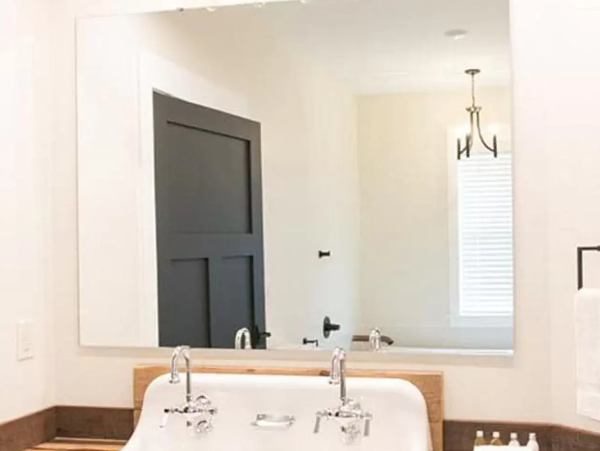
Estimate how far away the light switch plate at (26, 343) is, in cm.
217.0
